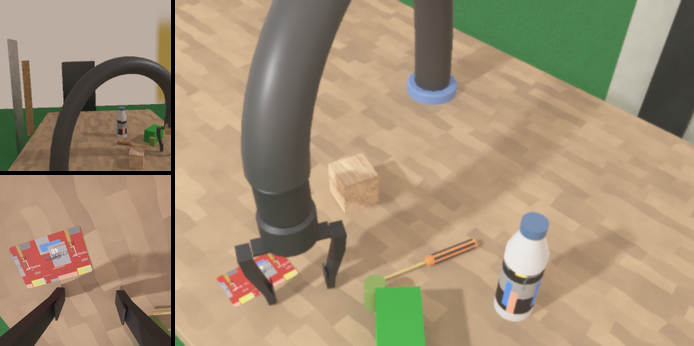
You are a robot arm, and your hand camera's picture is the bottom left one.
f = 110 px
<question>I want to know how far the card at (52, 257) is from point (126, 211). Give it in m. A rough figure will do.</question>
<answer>Straight line: 0.09 m.</answer>
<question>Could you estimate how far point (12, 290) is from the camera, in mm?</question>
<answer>I'd estimate 137 mm.</answer>
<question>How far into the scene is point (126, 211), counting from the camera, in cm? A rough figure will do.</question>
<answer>11 cm from the camera.</answer>
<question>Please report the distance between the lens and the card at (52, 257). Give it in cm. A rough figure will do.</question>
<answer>Maybe 12 cm.</answer>
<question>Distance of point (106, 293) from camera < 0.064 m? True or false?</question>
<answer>False.</answer>
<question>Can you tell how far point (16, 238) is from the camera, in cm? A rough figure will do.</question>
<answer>Roughly 12 cm from the viewpoint.</answer>
